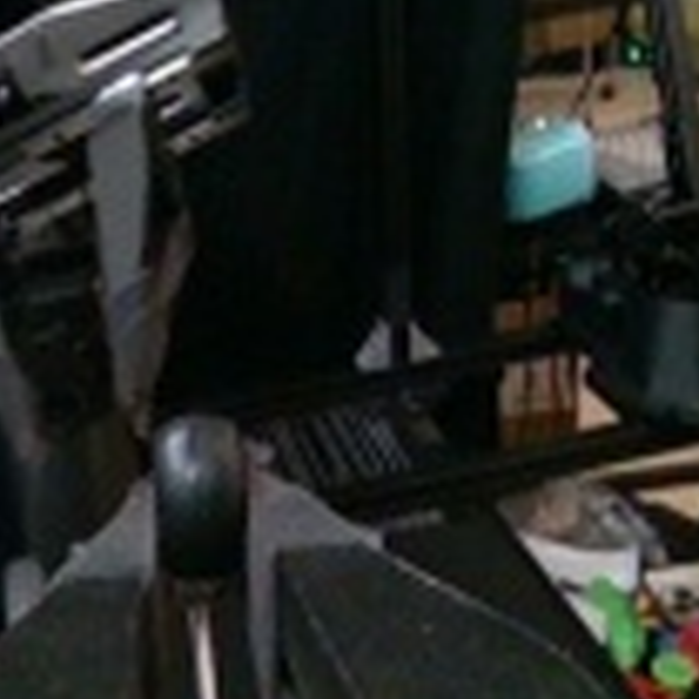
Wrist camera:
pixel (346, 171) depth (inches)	34.4
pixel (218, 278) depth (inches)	34.1
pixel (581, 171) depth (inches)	39.1
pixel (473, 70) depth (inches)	34.5
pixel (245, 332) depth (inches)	34.8
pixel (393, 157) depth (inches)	34.2
